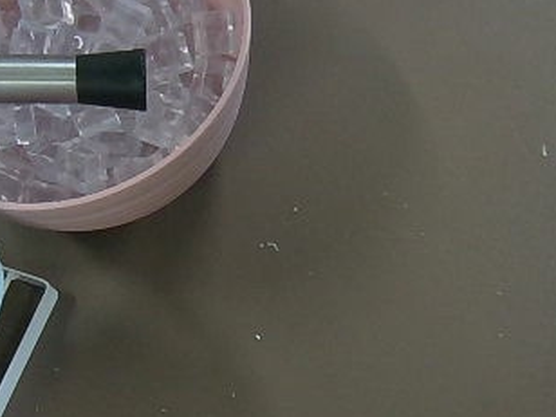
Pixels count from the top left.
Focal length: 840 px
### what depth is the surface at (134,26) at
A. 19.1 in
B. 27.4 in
A

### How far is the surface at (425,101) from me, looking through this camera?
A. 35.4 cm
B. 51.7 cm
B

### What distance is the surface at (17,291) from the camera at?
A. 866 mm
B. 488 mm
B

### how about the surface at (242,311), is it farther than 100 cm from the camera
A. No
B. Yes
A

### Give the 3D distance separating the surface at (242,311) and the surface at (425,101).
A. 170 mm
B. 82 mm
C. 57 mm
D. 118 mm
A

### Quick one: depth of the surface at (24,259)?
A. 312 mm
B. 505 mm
B

